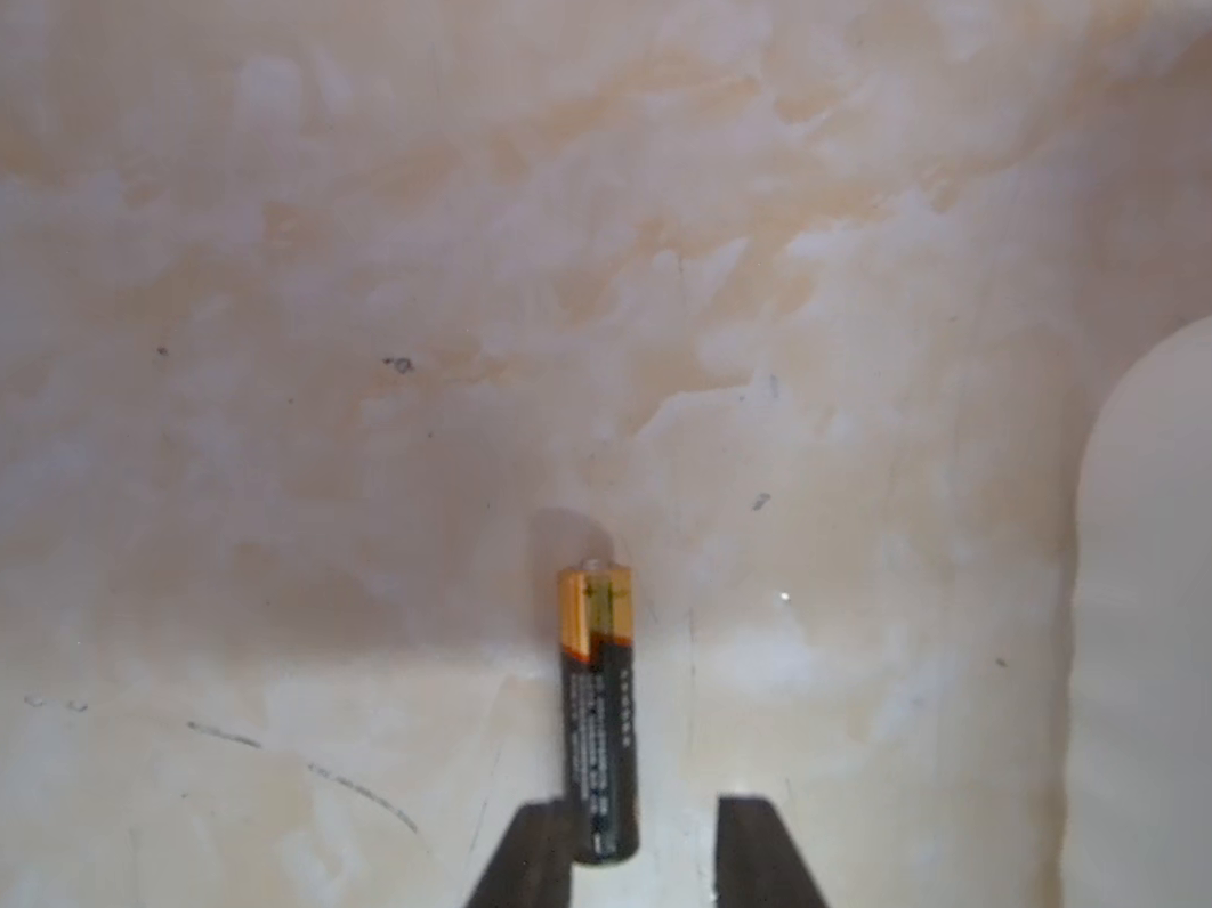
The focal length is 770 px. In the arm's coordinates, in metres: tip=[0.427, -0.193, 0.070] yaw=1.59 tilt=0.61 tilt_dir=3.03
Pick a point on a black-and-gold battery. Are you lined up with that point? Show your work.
Black-and-gold battery: at (599, 583)
Spot straight below the gripper: (614, 741)
Gap right in the picture ≈ -0.003 m
Gap up in the picture ≈ 0.026 m
Picture right, in the arm's axes = (cos(yaw), sin(yaw)) = (cos(1.59), sin(1.59)) = (-0.019, 1.000)
Picture up, in the arm's axes = (-sin(yaw), cos(yaw)) = (-1.000, -0.019)
Move = gap right · picture right + gap up · picture up = -0.003 · (-0.019, 1.000) + 0.026 · (-1.000, -0.019) = (-0.026, -0.003) m
Goal = tip + move = (0.427, -0.193) + (-0.026, -0.003) = (0.401, -0.196) m
Length of the move = √((-0.026)² + (-0.003)²) = 0.026 m
Lined up (within 0.02 m)? 0.026 ≥ 0.02, so no
